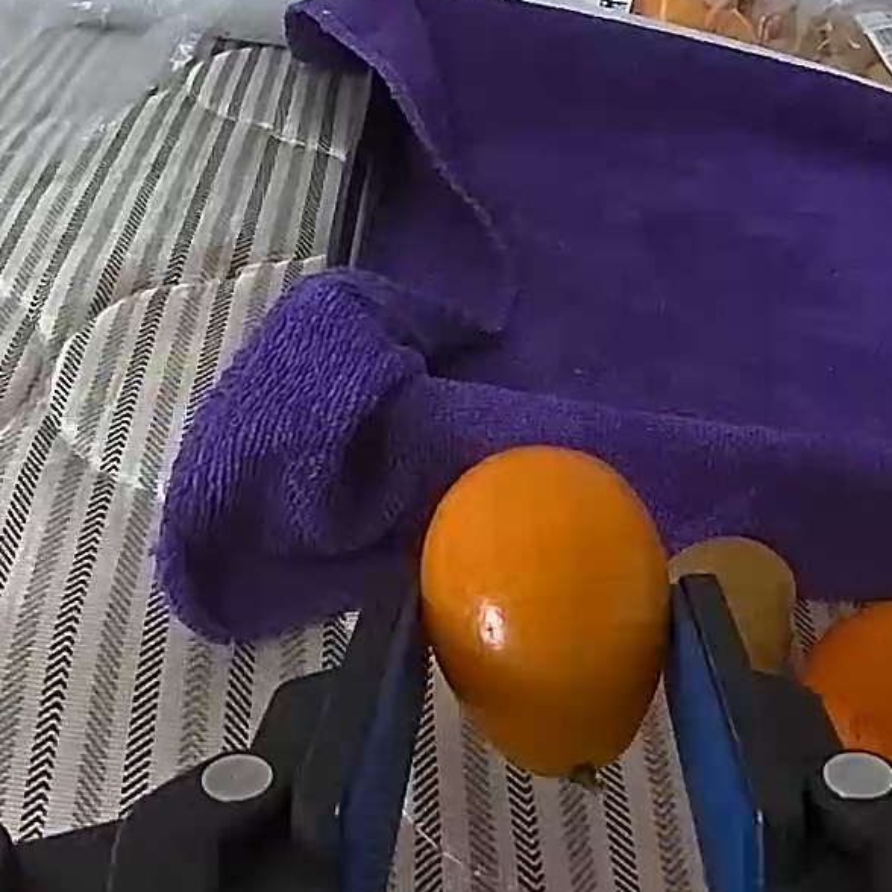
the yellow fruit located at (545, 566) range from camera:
10.5 cm
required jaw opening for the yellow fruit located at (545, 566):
2.9 cm
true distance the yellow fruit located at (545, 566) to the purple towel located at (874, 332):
18.6 cm
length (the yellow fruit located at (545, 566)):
4.0 cm
